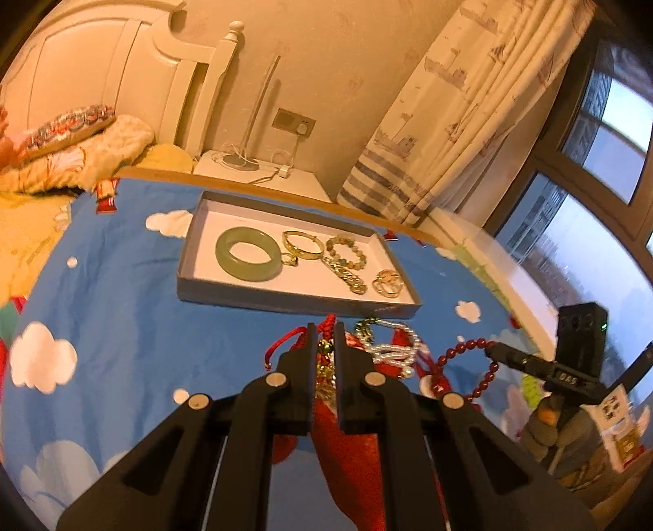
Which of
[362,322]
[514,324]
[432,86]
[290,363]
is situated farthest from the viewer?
[432,86]

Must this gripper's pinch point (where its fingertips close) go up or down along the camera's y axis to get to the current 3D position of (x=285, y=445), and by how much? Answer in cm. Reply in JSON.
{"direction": "down", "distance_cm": 9.7}

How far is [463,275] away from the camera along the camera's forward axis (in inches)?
21.97

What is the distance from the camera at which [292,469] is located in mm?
140

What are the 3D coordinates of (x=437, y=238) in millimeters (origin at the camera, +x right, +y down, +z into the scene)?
(346, -96, 720)

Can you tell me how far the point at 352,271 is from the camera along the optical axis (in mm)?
360

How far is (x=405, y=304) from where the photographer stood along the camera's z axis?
30.1 centimetres

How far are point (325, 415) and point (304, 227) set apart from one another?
0.28m

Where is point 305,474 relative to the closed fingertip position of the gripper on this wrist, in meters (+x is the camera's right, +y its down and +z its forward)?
(-0.014, 0.117, 0.009)

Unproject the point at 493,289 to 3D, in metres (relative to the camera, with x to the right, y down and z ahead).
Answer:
(0.423, 0.051, 0.531)

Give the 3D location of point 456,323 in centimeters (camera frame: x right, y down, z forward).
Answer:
(22.3, 9.2, 38.1)

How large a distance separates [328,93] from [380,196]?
519 millimetres

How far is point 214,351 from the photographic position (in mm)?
189

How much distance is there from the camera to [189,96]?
709mm

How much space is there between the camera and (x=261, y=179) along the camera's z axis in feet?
2.74

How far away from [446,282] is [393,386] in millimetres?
471

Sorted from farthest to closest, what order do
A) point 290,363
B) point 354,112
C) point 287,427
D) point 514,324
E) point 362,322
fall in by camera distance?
point 354,112
point 514,324
point 362,322
point 290,363
point 287,427

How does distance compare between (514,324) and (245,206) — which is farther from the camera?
(514,324)

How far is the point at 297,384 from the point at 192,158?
41.29 inches

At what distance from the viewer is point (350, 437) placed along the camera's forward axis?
0.577 feet

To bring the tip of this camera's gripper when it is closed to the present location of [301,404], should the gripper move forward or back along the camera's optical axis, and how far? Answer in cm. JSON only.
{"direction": "back", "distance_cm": 6.4}

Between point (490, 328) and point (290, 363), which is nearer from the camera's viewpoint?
point (290, 363)

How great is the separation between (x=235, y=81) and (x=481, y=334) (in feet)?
3.75

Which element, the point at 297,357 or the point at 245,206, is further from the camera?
the point at 245,206

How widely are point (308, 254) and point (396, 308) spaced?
133 mm

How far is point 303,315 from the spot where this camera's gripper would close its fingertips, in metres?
0.14

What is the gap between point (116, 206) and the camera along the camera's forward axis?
9.53 inches
